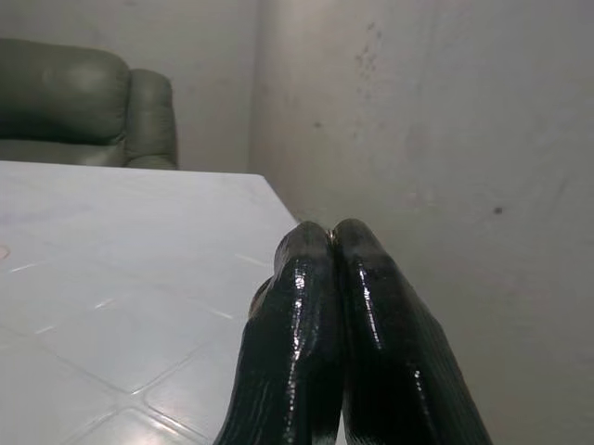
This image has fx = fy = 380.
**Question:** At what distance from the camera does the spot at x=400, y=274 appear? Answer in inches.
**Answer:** 3 inches.

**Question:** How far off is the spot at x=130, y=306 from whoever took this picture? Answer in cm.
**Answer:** 35 centimeters.

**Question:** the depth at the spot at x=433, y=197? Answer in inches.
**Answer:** 20 inches.

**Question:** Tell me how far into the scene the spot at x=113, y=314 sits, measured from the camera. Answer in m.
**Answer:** 0.33 meters.

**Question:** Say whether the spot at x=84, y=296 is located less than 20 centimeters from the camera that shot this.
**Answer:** No.

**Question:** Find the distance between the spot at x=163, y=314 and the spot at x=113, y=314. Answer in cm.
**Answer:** 4 centimeters.

